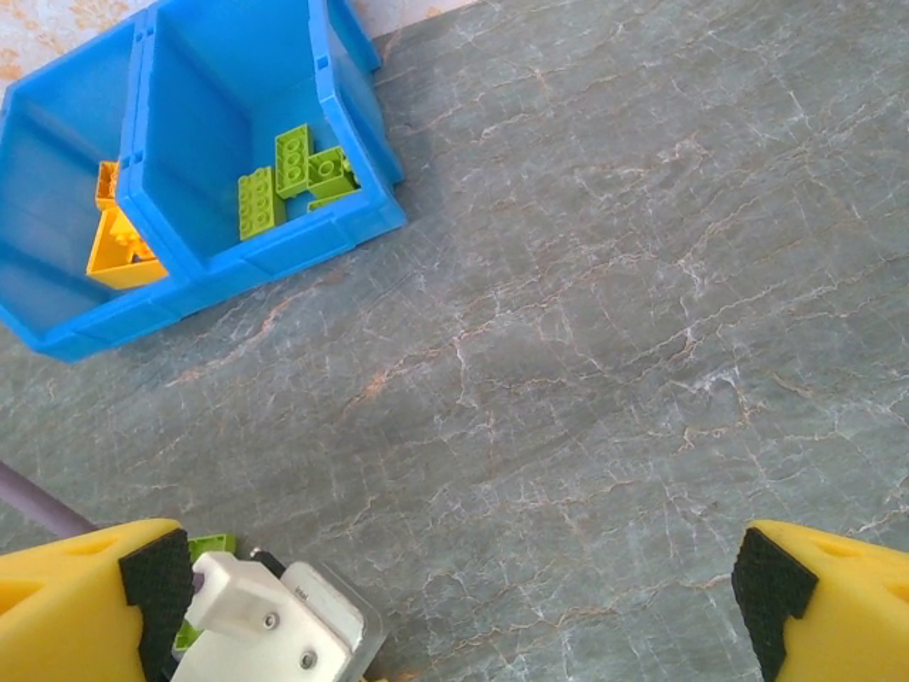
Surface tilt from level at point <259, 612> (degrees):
56 deg
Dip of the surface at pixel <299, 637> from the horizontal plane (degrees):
7 deg
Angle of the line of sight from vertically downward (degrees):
30 deg
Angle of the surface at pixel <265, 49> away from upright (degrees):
4 deg
